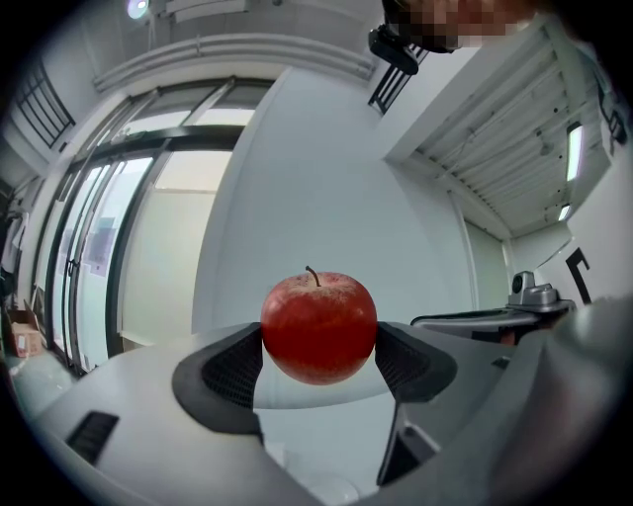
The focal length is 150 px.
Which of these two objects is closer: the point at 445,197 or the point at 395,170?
the point at 395,170

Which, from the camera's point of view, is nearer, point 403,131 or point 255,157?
point 255,157

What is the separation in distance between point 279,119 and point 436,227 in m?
1.635

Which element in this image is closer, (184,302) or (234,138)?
(184,302)

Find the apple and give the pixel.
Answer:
[318,325]

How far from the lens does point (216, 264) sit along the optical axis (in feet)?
1.958

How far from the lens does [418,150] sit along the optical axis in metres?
1.219

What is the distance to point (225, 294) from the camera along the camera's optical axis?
0.586 meters

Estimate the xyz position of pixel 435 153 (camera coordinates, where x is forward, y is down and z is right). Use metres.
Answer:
(1.202, -1.075, 1.277)

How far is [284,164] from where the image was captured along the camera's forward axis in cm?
83.5

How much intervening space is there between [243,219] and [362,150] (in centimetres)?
108.9

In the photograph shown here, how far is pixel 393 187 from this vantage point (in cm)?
107.3

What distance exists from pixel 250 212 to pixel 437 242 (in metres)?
1.430

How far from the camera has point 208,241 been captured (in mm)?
599

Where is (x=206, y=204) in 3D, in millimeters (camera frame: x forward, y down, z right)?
(946, -363, -848)

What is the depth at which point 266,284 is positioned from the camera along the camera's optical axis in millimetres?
649

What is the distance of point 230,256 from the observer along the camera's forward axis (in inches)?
24.86

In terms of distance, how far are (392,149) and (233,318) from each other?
1600 millimetres
